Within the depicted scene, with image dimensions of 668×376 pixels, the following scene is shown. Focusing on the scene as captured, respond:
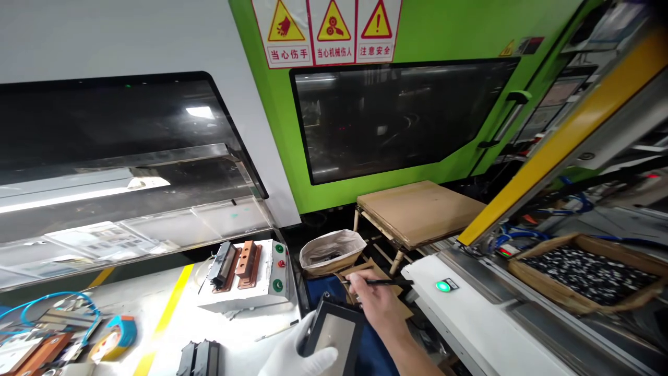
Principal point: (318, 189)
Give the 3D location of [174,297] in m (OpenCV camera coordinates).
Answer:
(-0.720, 0.717, 0.823)

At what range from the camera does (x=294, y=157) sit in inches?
28.69

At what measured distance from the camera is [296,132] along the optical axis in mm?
652

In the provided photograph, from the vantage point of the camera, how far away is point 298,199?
2.969ft

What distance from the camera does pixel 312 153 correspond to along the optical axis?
136.7 centimetres

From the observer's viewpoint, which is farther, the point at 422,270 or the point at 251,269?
the point at 251,269

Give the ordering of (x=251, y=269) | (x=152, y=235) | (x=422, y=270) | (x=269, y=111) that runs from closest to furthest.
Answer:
(x=422, y=270)
(x=269, y=111)
(x=251, y=269)
(x=152, y=235)

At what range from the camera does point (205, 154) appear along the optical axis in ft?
1.414

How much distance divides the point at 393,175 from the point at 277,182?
0.714 metres

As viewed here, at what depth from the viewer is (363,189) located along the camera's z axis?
100.5 cm

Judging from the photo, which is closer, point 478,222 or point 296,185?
point 478,222

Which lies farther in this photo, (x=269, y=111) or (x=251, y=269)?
(x=251, y=269)

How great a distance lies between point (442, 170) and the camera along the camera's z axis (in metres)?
1.074

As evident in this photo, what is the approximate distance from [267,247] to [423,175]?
1.110m

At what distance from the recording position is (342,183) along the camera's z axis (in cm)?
91.7

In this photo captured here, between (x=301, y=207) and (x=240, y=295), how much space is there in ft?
1.792

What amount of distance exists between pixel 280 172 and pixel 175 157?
359mm

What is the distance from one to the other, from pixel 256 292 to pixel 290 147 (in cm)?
76.5

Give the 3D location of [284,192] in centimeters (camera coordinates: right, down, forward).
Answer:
(-16.1, 1.6, 79.9)

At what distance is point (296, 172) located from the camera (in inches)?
30.66

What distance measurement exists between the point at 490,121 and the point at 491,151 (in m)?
0.354

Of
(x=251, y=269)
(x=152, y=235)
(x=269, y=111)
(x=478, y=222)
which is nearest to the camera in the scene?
(x=478, y=222)

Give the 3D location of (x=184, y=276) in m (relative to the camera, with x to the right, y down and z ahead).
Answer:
(-0.740, 0.640, 0.913)
